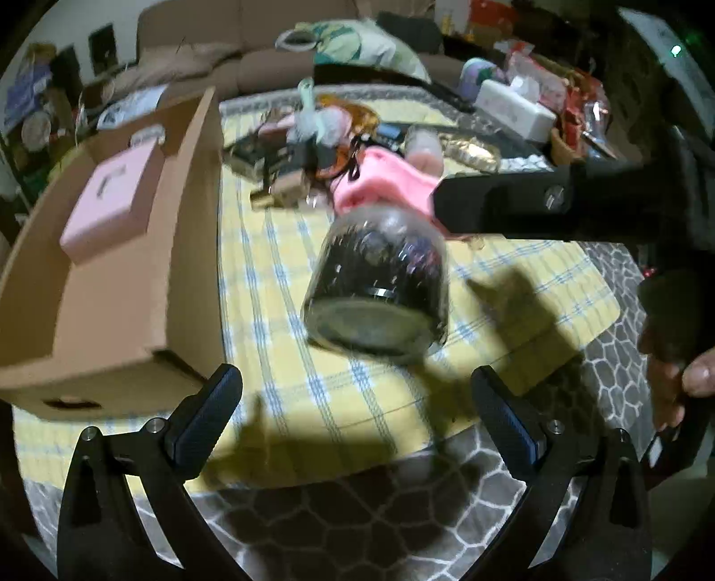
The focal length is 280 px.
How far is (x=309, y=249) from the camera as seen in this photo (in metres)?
0.23

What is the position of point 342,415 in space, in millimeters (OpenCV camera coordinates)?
(-8, 80, 160)

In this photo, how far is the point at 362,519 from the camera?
0.12m

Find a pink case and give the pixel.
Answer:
(112, 206)

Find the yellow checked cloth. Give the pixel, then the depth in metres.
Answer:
[286, 277], 0.214 metres

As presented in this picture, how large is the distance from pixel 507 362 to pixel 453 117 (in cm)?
50.5

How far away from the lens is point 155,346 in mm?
83

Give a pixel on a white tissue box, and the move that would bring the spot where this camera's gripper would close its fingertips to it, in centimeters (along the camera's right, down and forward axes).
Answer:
(513, 112), offset (32.8, -39.8, 28.4)

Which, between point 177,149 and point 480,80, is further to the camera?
point 480,80

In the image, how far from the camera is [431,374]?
180 mm

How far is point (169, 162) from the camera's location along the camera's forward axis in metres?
0.30

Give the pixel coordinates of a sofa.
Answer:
(250, 49)

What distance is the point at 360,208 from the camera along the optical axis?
0.16 m

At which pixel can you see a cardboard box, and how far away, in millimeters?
(188, 250), 133 millimeters

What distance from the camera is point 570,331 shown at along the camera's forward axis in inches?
8.10

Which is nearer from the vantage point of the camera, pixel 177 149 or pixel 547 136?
pixel 177 149

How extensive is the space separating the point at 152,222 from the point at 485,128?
1.974ft

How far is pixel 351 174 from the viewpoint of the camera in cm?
23.1

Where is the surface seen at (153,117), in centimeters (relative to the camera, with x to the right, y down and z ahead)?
(-27.9, -23.6, 24.8)

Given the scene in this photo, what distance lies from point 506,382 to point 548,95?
2.018 feet

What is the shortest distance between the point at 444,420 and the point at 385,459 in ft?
0.16

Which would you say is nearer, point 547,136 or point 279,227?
point 279,227
